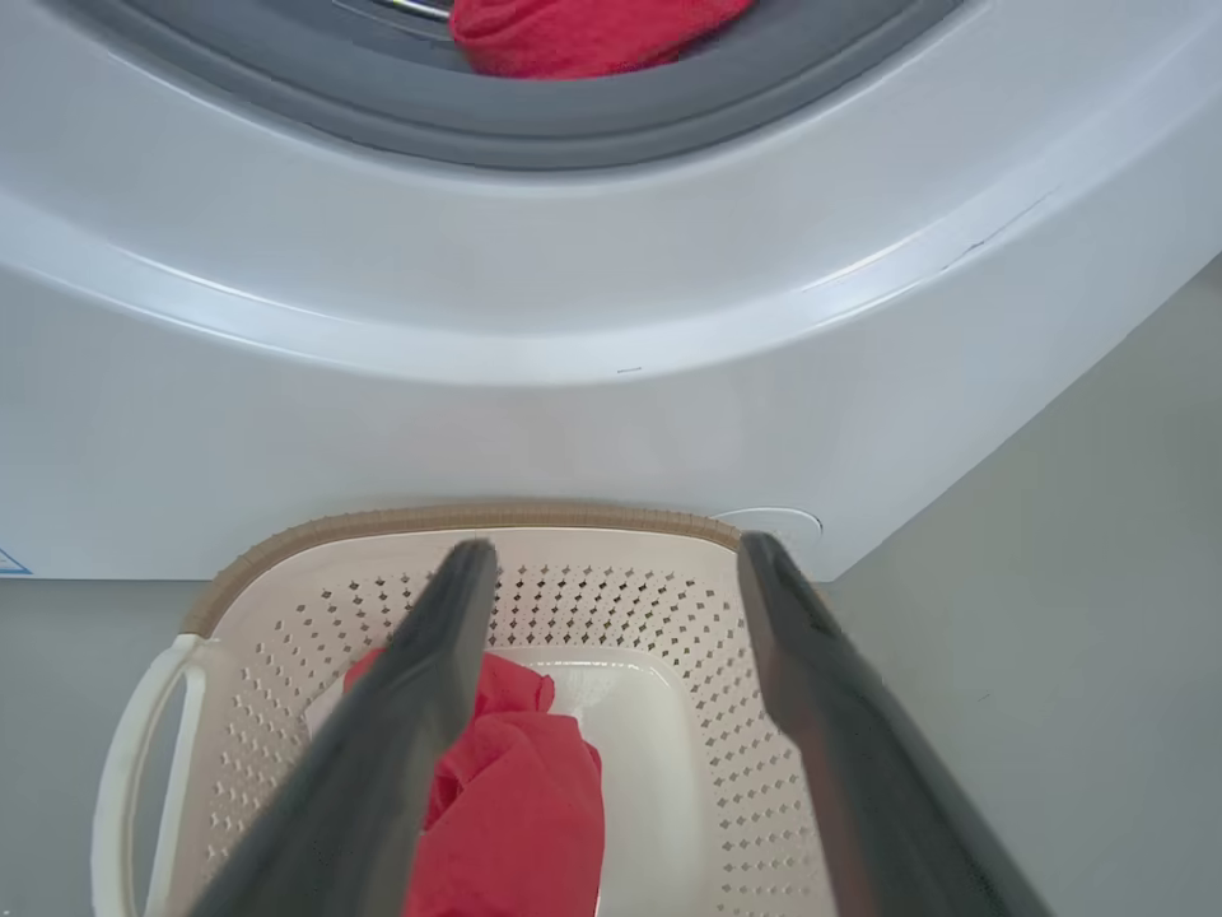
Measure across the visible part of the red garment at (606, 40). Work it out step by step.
Actual size ≈ 7.2 cm
Endpoints: (455, 40), (695, 40)
Apparent size = 695 - 455 = 240 px
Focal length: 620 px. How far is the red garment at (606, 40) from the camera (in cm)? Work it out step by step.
Distance from the camera = focal length * actual size / apparent size = 620 * 7.2 / 240 = 18.6 cm
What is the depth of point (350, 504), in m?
0.323
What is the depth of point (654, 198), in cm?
22.2
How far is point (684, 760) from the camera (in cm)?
36.5
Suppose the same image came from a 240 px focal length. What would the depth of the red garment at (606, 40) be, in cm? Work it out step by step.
Distance from the camera = focal length * actual size / apparent size = 240 * 7.2 / 240 = 7.2 cm
